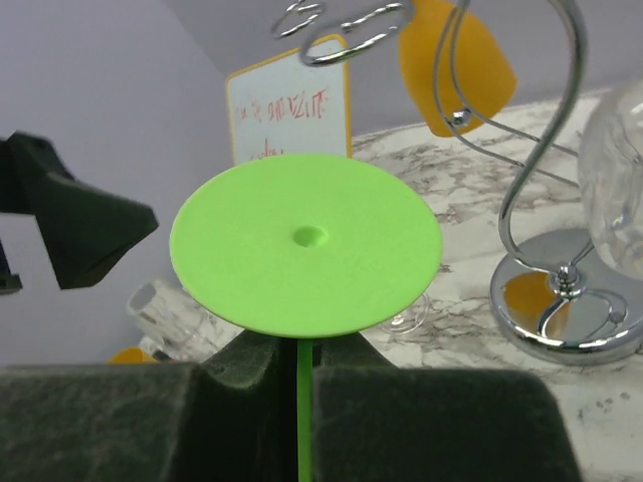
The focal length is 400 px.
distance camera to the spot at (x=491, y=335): 394 millimetres
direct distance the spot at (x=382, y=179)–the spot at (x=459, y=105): 186 millimetres
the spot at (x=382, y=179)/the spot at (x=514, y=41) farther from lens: the spot at (x=514, y=41)
